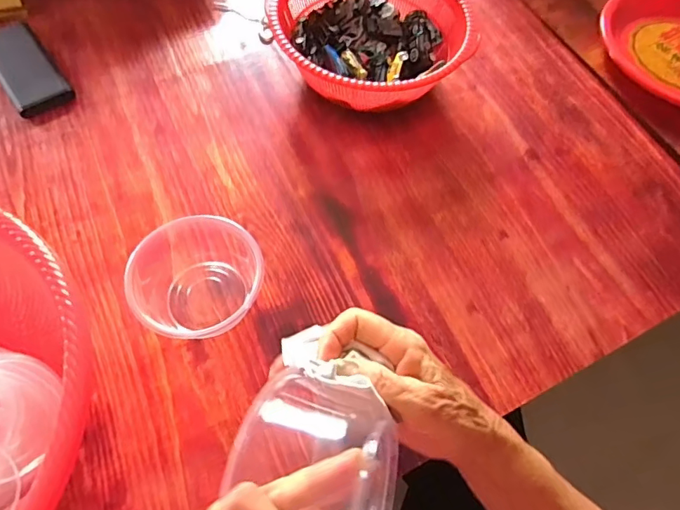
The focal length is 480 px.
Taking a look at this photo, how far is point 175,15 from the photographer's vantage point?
2.163 ft

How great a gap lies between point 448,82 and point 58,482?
1.901 ft

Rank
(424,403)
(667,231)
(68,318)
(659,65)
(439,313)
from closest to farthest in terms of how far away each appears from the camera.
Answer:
1. (424,403)
2. (68,318)
3. (439,313)
4. (667,231)
5. (659,65)

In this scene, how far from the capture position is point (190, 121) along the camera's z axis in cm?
57.8

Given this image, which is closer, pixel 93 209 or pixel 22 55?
pixel 93 209

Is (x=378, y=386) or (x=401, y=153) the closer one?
(x=378, y=386)

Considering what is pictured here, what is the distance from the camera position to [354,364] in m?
0.297

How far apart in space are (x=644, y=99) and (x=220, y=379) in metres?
0.626

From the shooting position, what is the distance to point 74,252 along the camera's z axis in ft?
1.629

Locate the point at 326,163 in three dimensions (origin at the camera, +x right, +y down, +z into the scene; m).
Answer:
(-0.015, -0.107, 0.558)

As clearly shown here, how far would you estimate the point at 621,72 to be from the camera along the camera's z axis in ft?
2.079

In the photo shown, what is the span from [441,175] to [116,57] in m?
0.439

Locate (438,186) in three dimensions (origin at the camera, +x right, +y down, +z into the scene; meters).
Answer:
(0.115, -0.080, 0.552)

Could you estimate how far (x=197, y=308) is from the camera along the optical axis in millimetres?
475

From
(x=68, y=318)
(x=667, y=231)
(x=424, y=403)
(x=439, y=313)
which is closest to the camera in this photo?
(x=424, y=403)

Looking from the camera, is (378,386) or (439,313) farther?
(439,313)

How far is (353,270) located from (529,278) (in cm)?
18.8

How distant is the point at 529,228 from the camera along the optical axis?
0.533m

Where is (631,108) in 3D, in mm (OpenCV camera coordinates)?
(389, -196, 621)

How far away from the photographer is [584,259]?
1.703ft

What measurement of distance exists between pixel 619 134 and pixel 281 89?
1.426ft

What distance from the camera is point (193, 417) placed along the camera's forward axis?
1.411 ft

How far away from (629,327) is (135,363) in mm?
486
